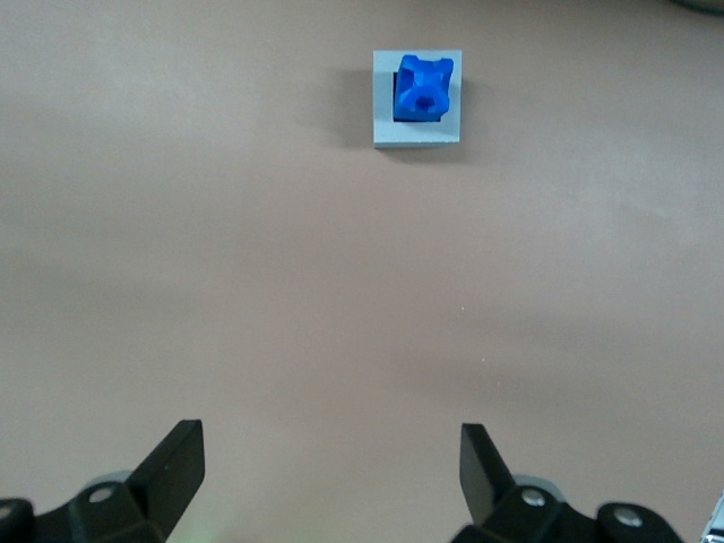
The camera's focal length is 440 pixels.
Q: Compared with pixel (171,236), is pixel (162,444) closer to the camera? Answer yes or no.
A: yes
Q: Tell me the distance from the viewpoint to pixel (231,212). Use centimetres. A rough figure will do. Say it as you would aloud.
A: fifty-five centimetres
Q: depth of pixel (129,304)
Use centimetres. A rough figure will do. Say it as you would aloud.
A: fifty-seven centimetres
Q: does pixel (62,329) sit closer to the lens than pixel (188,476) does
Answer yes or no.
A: no
